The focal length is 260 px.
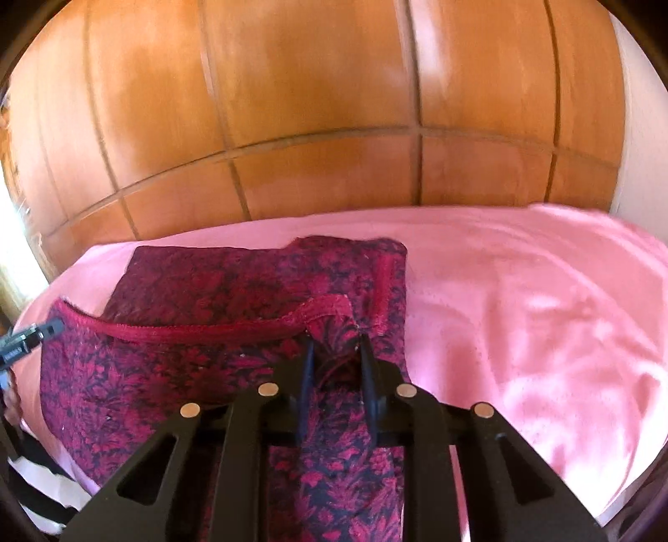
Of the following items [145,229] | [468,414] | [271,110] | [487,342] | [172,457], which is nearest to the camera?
[172,457]

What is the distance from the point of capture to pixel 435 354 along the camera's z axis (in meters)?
0.204

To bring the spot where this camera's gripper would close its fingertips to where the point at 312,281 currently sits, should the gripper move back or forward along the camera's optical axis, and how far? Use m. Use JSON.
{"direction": "forward", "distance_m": 0.108}

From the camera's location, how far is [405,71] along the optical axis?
34.9cm

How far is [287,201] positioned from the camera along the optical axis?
537 millimetres

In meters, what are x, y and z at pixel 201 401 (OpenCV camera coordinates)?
(-0.096, 0.088, 0.153)

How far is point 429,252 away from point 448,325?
145 millimetres

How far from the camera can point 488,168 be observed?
0.473 metres

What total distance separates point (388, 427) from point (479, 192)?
0.606 m

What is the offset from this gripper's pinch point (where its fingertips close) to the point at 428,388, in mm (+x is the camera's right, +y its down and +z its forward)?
(73, 49, 51)

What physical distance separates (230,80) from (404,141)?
37.1cm

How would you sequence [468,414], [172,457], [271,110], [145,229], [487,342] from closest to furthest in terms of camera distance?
[172,457] → [468,414] → [487,342] → [271,110] → [145,229]

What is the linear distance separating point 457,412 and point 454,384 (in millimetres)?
132

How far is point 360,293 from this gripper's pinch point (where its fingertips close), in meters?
0.094

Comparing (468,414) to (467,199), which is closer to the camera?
(468,414)

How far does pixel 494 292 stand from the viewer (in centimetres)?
25.5

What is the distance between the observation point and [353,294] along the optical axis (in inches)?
8.55

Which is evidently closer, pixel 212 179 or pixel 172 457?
pixel 172 457

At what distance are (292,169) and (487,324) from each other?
45.5cm

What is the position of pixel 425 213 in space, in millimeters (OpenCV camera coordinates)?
(179, -130, 474)

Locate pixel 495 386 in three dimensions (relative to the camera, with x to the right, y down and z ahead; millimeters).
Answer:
(134, 89, 169)

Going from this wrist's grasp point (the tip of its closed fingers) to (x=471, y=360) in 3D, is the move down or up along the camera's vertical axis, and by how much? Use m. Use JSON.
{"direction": "down", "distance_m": 0.034}

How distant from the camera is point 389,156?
18.77 inches

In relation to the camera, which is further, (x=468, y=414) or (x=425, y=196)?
(x=425, y=196)

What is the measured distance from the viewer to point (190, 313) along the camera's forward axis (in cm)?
22.3

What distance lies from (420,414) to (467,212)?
508mm

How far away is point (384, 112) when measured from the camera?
16.33 inches
